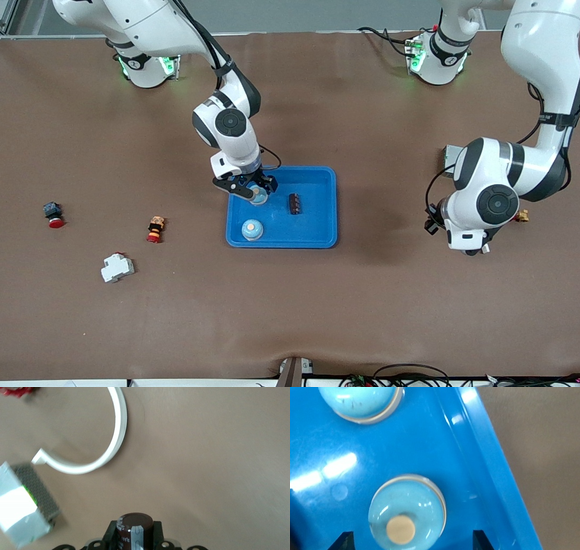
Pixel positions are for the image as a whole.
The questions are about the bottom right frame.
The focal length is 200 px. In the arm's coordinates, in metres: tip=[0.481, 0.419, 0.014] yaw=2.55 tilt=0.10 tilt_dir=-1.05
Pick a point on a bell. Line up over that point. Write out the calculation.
Bell: pixel (407, 515)
Where the gripper would land: (413, 534)
Error right in the picture ≈ 0.000 m
Error up in the picture ≈ 0.024 m
Picture right, in the arm's axes = (cos(yaw), sin(yaw)) = (cos(2.55), sin(2.55)) = (-0.830, 0.558)
Picture up, in the arm's axes = (-sin(yaw), cos(yaw)) = (-0.558, -0.830)
Move = error right × picture right + error up × picture up = 0.000 × (-0.830, 0.558) + 0.024 × (-0.558, -0.830) = (-0.013, -0.020) m
New position = tip + move = (0.481, 0.419) + (-0.013, -0.020) = (0.468, 0.399) m
Distance to move = √((-0.013)² + (-0.020)²) = 0.024 m
Lined up before the move (within 0.02 m)? 0.024 ≥ 0.02, so no
